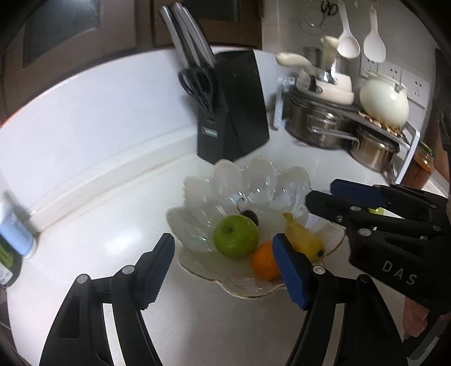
Assuming identical actual sizes, which would cover fewer pixels: the black knife block at pixel (237, 129) or the green apple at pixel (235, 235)? Answer in JSON. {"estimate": "the black knife block"}
With only the camera's flash lighting them and equally reflective surfaces, which should I tell someone will look brighter, the black knife block at pixel (237, 129) or the green apple? Answer in JSON. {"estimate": "the green apple"}
